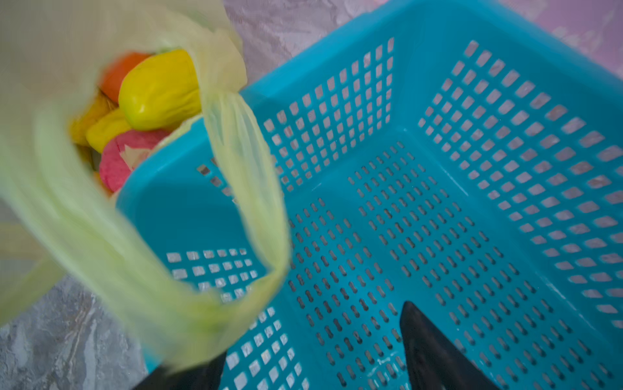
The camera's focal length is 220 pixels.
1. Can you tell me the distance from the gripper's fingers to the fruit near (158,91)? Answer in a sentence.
Right now, the fruit near (158,91) is 22.0 centimeters from the gripper tips.
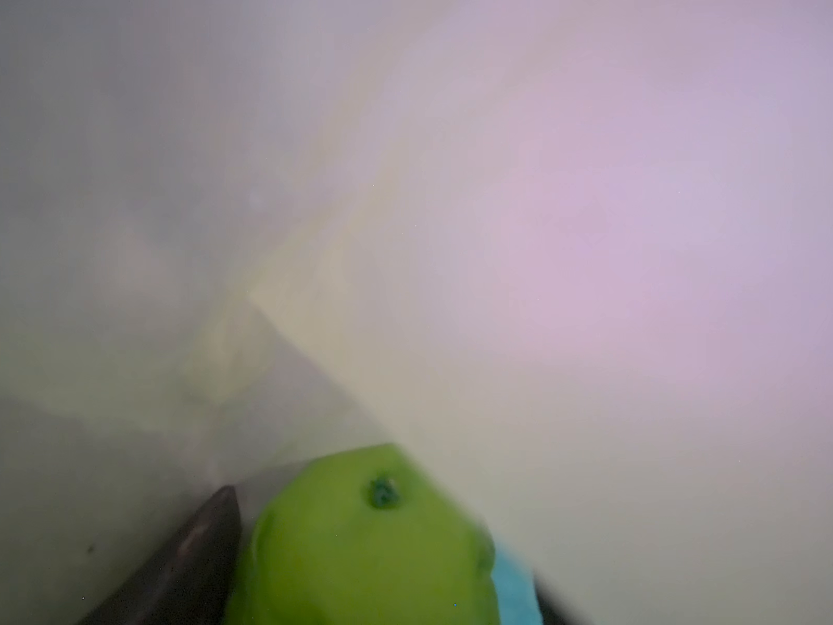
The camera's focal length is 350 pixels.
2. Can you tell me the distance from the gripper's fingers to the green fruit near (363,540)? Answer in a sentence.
Right now, the green fruit near (363,540) is 2.6 centimeters from the gripper tips.
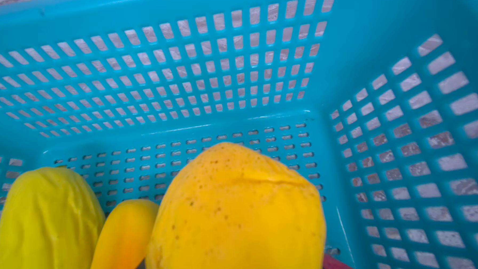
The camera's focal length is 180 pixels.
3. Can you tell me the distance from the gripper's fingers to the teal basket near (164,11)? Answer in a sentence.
Right now, the teal basket near (164,11) is 12.1 centimeters from the gripper tips.
